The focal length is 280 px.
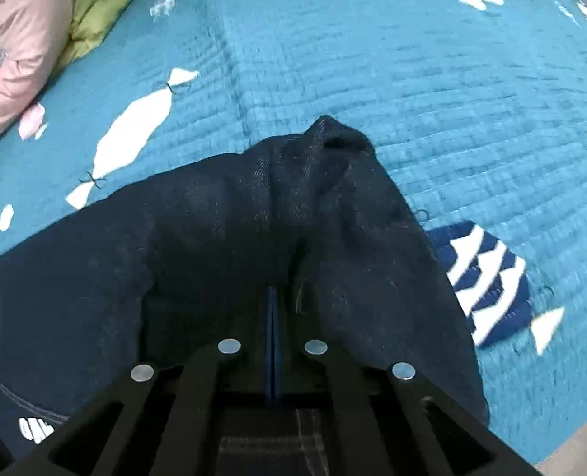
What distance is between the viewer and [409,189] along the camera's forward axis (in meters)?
0.16

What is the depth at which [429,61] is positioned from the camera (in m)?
0.18

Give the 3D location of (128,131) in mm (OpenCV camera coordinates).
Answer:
(-150, -97, 208)

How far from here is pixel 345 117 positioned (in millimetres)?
179

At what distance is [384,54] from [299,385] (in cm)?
24.2

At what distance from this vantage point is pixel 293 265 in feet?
0.47

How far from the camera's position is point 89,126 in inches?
8.81

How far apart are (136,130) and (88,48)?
0.959 feet

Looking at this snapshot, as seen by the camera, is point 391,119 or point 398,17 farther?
point 398,17

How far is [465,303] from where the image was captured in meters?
0.14

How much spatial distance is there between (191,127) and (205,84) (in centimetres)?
4.8

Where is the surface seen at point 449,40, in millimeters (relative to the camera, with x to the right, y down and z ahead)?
(157, -185, 186)

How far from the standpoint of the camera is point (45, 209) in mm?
205

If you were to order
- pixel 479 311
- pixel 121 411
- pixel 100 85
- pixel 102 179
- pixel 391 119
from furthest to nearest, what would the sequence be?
pixel 100 85 > pixel 102 179 > pixel 391 119 > pixel 479 311 > pixel 121 411

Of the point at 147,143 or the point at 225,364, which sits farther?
the point at 147,143

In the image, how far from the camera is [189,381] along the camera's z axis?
63mm

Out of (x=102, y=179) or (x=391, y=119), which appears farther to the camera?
(x=102, y=179)

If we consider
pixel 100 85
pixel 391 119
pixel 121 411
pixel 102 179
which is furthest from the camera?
pixel 100 85

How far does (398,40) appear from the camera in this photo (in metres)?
0.19

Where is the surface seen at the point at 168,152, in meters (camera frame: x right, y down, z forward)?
(-0.096, -0.066, 0.193)

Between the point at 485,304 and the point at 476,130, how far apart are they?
12.1 centimetres

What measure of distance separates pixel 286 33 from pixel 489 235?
0.788 feet

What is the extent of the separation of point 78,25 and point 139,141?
343 millimetres
